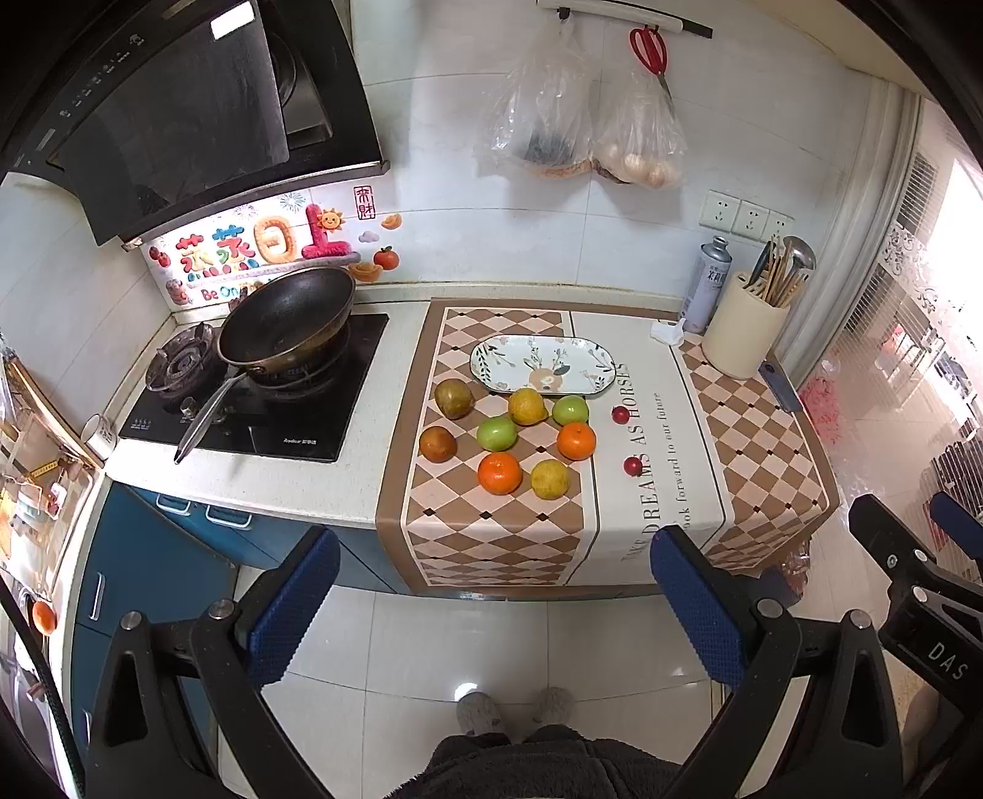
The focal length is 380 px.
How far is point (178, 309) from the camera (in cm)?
86.1
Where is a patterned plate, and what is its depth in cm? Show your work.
Position in the image: (551, 364)
Opposite edges: (470, 360), (614, 369)
Size in the image = sqrt((614 - 470)^2 + (369 - 360)^2) = 144 px
Actual size ≈ 27.9 cm
Depth = focal length * actual size / size in the image = 380 * 27.9 / 144 = 73.6 cm
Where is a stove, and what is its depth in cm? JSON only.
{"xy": [298, 417], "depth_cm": 64.7}
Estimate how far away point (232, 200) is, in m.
0.545
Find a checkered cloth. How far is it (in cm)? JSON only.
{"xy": [776, 489], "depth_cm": 54.9}
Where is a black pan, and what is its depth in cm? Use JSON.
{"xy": [281, 326], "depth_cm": 72.2}
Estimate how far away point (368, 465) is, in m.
0.592
